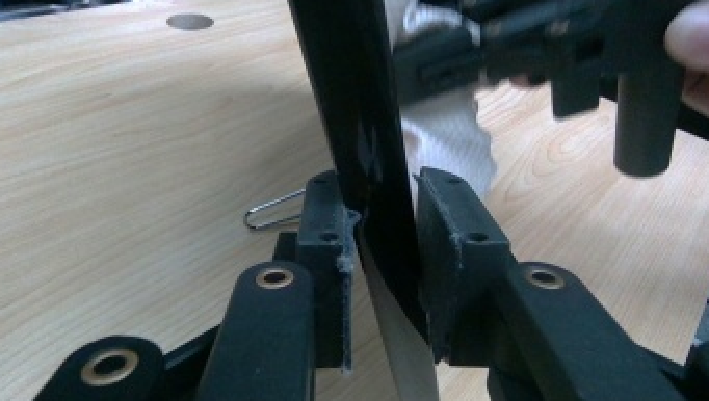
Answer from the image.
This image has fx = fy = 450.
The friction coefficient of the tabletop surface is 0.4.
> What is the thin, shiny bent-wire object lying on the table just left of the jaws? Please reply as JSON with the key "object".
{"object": "paper clip"}
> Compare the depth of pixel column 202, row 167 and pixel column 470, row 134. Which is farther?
pixel column 202, row 167
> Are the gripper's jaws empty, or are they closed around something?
The jaws are closed around a dark, glossy object.
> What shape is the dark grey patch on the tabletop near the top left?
Round, looking like an oval
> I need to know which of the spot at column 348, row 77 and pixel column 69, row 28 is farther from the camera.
pixel column 69, row 28
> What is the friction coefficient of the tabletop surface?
The tabletop surface has a friction coefficient of 0.4.
